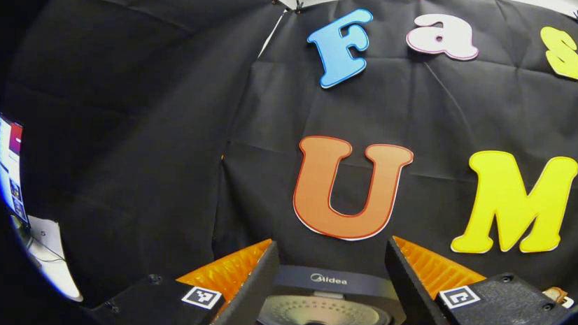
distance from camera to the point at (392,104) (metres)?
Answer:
0.512 metres.
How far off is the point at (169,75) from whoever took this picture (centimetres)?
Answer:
58.6 centimetres.
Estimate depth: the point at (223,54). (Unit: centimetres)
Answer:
67.9 centimetres.
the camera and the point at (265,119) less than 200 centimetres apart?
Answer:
Yes.
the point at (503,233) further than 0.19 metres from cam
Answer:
Yes.
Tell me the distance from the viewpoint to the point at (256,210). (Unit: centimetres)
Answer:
62.6 centimetres.
